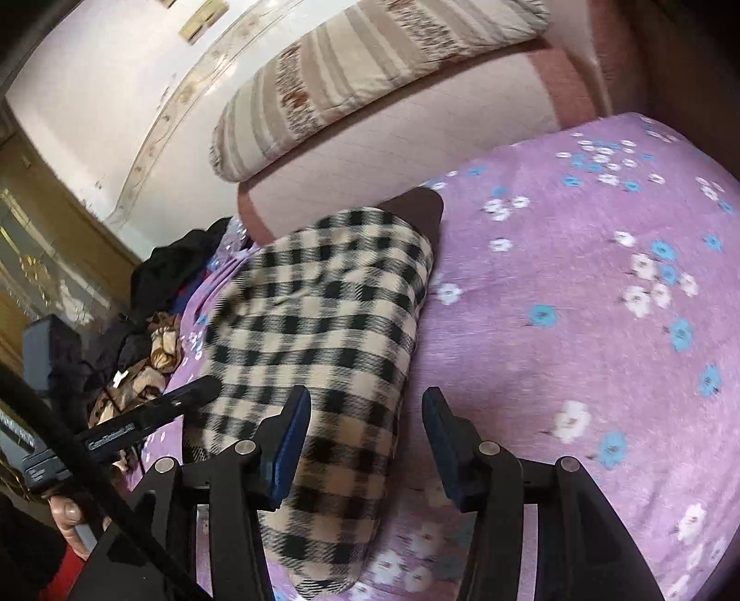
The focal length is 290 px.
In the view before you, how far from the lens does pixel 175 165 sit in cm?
73.6

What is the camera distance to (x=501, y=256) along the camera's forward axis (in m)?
0.254

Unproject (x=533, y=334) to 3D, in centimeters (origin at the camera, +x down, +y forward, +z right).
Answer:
(1.3, 18.5, 12.6)

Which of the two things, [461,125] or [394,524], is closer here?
[394,524]

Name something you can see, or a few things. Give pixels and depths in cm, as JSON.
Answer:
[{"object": "checked garment", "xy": [324, 333], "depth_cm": 18.9}]

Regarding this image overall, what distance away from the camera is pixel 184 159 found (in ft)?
2.362

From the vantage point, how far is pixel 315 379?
167 millimetres

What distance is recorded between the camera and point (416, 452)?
0.610 feet

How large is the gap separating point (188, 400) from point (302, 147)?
49.3 cm

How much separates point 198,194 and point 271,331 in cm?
96.4

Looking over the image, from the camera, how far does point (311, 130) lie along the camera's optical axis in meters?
0.430

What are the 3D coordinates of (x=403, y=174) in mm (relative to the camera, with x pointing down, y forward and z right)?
(-258, 461, 67)

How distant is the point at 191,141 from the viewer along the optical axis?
0.666 meters

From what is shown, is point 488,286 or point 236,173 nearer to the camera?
point 488,286

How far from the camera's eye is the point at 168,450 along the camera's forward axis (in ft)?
1.280

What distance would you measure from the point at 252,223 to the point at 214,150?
21.1 centimetres

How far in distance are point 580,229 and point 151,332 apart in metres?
0.946

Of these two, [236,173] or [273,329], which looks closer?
[273,329]
